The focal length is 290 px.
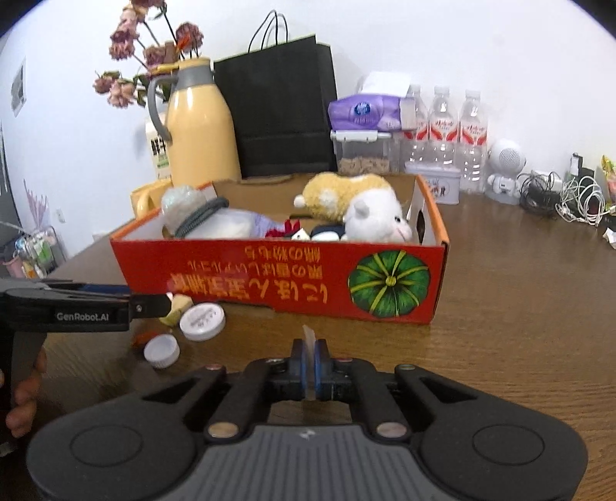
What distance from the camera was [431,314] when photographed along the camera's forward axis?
0.20 metres

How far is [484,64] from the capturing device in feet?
1.26

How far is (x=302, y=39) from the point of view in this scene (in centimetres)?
39.0

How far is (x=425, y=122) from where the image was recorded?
47.1 centimetres

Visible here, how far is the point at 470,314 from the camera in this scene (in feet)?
0.71

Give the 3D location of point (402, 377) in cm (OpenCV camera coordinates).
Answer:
(2.9, 3.1, 8.2)

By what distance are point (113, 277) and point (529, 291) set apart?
1.697ft

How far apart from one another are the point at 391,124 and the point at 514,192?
31.2 cm

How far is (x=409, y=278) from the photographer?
192mm

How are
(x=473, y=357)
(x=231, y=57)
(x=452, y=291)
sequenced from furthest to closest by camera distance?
(x=231, y=57), (x=452, y=291), (x=473, y=357)

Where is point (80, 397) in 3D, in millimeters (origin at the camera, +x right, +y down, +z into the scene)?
(-190, 98, 165)

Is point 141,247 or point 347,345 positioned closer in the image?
point 347,345

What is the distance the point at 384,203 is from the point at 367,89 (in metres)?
0.35

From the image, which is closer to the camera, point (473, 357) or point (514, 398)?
point (514, 398)

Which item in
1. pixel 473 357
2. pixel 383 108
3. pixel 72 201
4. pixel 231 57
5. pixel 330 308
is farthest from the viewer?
pixel 72 201

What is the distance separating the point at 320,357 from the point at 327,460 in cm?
6.0

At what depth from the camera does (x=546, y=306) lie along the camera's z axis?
20.7 cm

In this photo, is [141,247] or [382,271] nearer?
[382,271]

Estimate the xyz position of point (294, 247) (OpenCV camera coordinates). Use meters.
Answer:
(-0.010, -0.022, 0.202)

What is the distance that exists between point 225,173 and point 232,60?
27.3 cm

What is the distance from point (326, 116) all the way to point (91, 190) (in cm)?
111.8

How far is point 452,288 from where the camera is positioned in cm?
25.1

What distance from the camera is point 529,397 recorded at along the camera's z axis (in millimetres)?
137
